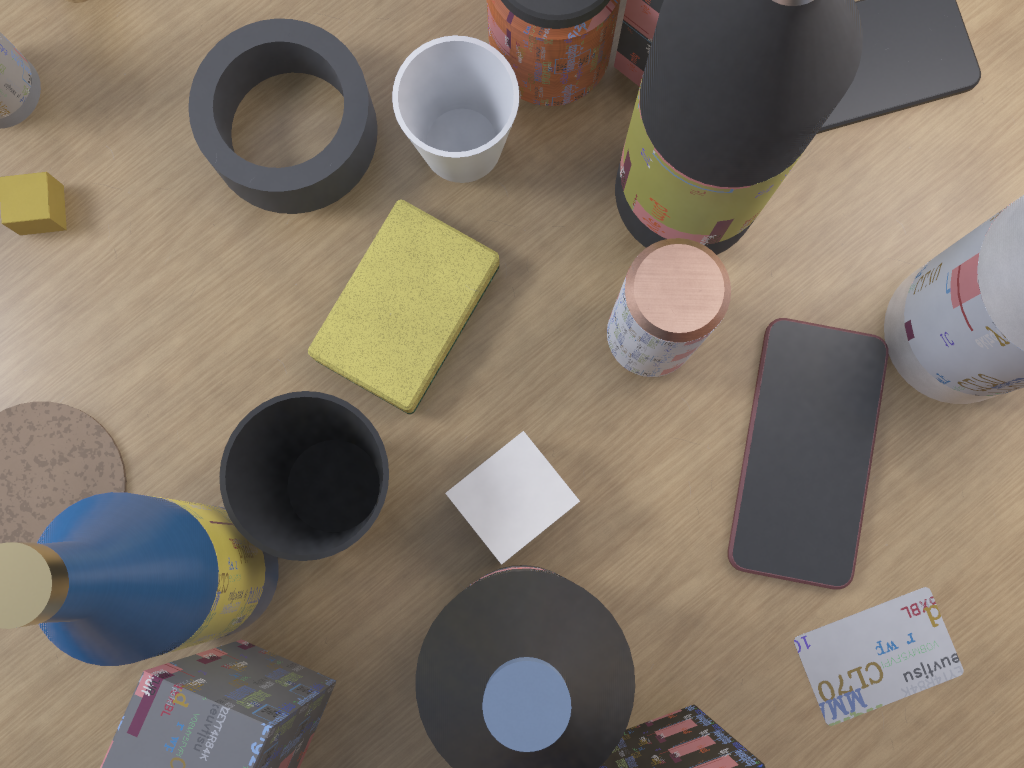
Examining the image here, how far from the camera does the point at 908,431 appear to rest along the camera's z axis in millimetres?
748

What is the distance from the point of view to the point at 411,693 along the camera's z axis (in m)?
0.729

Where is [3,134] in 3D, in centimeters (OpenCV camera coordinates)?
(-31.3, -15.4, 77.4)

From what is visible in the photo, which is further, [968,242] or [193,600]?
[968,242]

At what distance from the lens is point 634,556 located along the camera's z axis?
2.424 ft

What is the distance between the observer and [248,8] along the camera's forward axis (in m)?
0.784

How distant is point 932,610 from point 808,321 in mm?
184

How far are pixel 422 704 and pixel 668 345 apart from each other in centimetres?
23.2

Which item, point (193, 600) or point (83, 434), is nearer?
point (193, 600)

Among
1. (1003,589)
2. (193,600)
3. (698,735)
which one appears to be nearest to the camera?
(193,600)

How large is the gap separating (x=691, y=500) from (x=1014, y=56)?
1.123ft

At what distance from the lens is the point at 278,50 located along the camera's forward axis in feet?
2.440

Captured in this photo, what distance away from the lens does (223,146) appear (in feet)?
2.372

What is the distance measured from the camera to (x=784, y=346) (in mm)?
747

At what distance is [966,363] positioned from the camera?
660 mm

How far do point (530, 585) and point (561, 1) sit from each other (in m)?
0.318

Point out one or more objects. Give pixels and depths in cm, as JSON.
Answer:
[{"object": "sponge", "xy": [405, 306], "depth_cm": 73.3}, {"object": "cup", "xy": [456, 105], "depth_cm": 76.7}]

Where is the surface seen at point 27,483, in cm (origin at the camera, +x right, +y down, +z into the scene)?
(-28.6, 5.9, 74.2)
